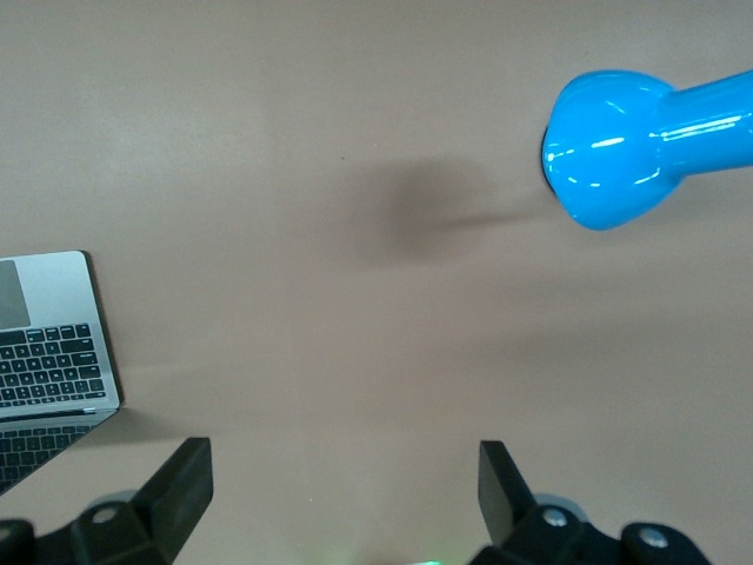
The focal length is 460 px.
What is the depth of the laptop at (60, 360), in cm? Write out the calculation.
True size ≈ 23.1 cm
Endpoints: (60, 252), (60, 450)
Apparent size = 450 − 252 = 198 px
Distance = focal length × true size / apparent size = 460 × 23.1 / 198 = 53.7 cm
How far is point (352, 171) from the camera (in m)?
0.552
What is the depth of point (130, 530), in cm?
10.1
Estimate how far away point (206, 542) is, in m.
0.648
